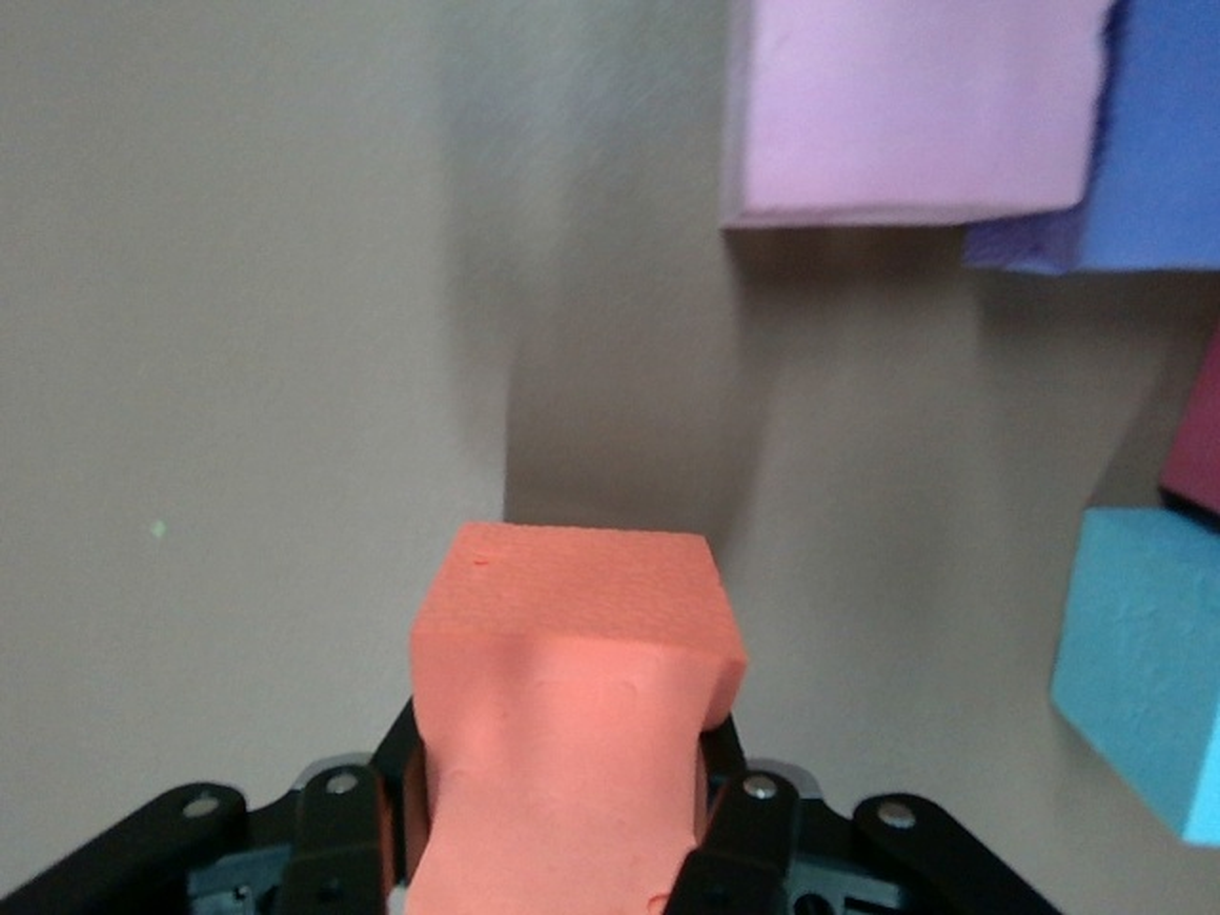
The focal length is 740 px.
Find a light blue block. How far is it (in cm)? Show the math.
Location: (1137, 671)
Opposite edges: (1136, 508), (1136, 790)
Span in the image = 790 - 508 = 282 px
Physical span ≈ 7.2 cm
Distance = focal length × physical span / span in the image = 740 × 7.2 / 282 = 18.9 cm
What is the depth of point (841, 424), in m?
0.201
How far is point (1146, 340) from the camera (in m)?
0.191
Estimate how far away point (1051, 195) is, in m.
0.129
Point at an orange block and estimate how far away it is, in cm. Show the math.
Location: (578, 652)
Opposite edges: (418, 718), (717, 724)
Span in the image = √((717 - 418)² + (724 - 718)²) = 299 px
Physical span ≈ 5.4 cm
Distance = focal length × physical span / span in the image = 740 × 5.4 / 299 = 13.4 cm
